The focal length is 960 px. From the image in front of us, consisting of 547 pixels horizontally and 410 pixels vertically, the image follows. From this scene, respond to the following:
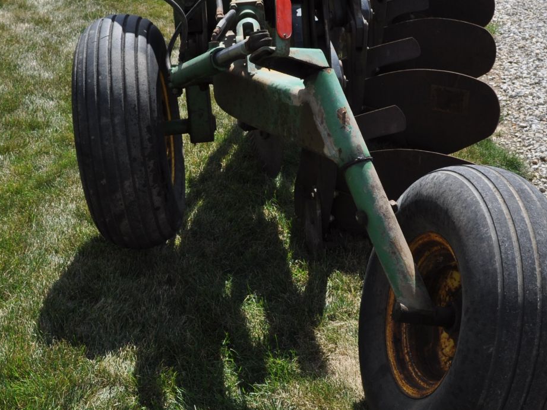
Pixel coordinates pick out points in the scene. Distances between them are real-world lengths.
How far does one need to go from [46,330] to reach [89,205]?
18.7 inches

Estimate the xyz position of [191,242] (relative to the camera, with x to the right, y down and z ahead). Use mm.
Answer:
(-345, 159, 4086)

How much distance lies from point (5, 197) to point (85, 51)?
1338 millimetres

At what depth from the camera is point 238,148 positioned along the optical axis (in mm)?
5080

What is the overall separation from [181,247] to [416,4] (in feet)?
7.45

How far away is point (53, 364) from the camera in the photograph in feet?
10.8

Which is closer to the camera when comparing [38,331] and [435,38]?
[38,331]

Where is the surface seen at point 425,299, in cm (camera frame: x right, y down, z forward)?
(41, 25, 258)

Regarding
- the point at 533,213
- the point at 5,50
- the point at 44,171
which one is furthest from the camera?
the point at 5,50

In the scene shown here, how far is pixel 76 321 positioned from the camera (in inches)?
140

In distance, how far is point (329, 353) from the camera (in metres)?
3.39

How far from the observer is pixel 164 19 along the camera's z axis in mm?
7348

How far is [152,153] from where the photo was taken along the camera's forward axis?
3380 millimetres

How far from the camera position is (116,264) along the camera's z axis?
3.90 meters

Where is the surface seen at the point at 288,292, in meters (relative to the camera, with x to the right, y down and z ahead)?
(0.06, 0.34, 3.74)

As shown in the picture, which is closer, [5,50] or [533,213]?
[533,213]

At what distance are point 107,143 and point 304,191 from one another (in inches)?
34.1

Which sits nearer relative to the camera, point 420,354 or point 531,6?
point 420,354

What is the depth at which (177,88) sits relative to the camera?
3.68m

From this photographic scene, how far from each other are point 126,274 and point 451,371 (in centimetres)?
176

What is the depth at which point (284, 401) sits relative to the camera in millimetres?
3122

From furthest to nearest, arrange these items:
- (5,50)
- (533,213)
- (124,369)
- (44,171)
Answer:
(5,50) > (44,171) > (124,369) > (533,213)

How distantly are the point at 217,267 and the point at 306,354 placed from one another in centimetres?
69
